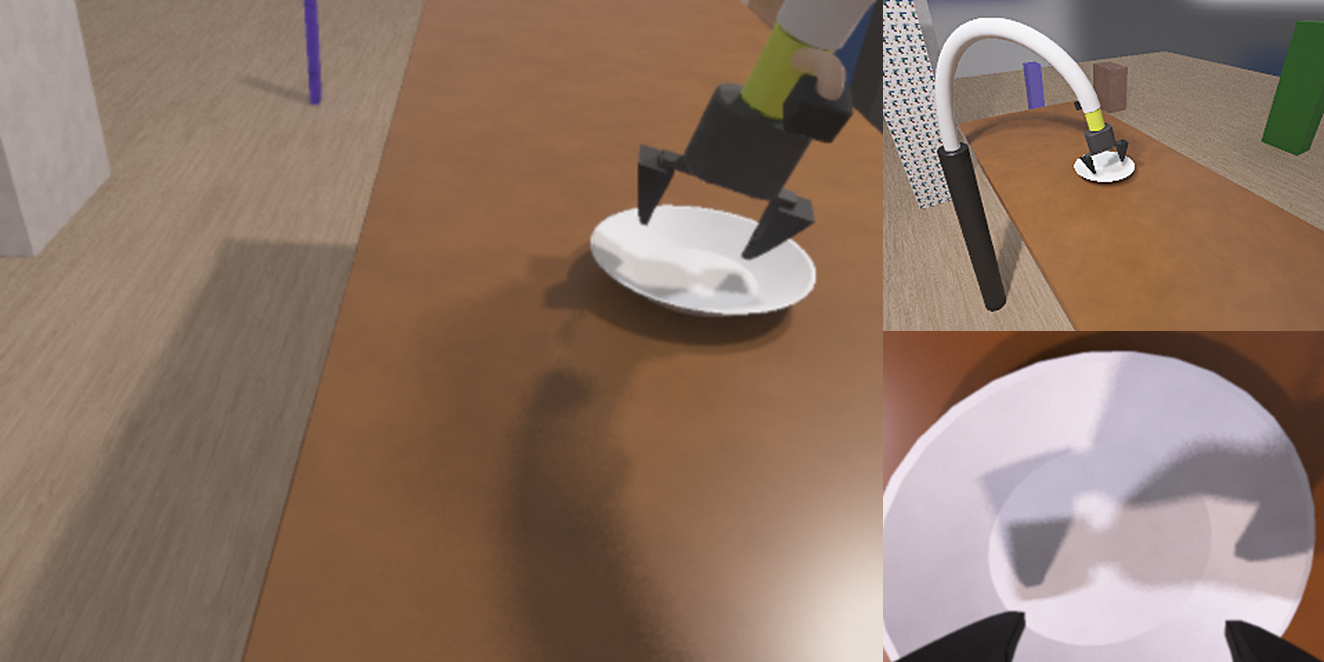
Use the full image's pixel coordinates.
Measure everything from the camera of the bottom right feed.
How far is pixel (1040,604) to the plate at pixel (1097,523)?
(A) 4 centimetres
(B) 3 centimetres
A
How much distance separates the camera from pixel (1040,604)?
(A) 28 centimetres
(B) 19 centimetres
B
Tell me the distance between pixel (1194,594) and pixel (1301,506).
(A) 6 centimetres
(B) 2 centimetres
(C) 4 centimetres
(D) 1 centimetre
A
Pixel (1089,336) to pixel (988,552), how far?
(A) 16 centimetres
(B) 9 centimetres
B
